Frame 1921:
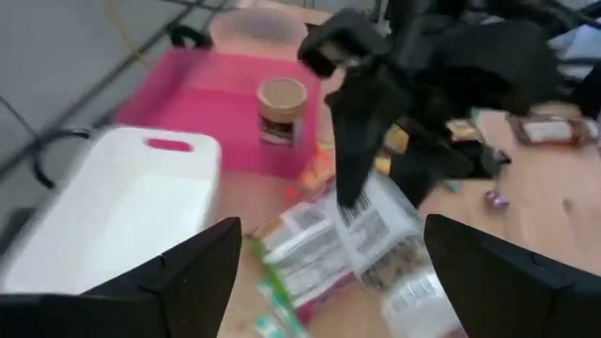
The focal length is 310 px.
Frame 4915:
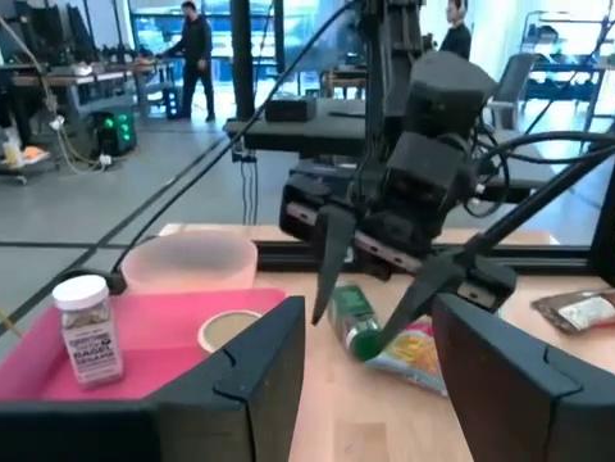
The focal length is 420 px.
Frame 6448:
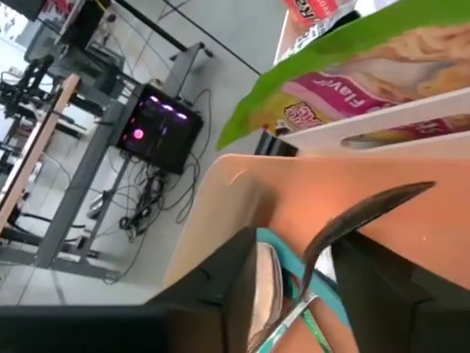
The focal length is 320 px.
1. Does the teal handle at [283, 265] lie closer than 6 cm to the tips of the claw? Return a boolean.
False
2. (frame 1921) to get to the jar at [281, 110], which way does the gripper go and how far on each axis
That's 3.6 cm to the left, 0.2 cm up and 25.6 cm forward.
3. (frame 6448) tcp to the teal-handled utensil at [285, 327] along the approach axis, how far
Close to 6.0 cm.
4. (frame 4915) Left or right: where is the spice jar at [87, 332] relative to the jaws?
Looks like left.
